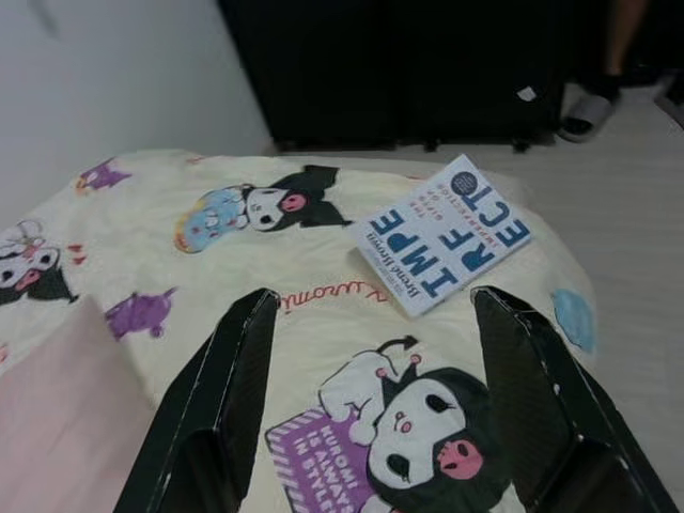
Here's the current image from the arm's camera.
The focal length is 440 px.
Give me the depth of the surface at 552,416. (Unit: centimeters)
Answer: In camera coordinates, the surface at 552,416 has a depth of 7.4 cm.
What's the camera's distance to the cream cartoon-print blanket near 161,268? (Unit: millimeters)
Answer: The camera sees the cream cartoon-print blanket near 161,268 at a depth of 648 mm.
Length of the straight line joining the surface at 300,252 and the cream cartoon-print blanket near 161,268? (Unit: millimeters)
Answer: Between the surface at 300,252 and the cream cartoon-print blanket near 161,268, the distance is 220 mm.
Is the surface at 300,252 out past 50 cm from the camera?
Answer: yes
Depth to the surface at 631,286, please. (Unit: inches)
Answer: In this image, the depth of the surface at 631,286 is roughly 36.0 in.
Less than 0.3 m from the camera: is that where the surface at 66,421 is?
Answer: no
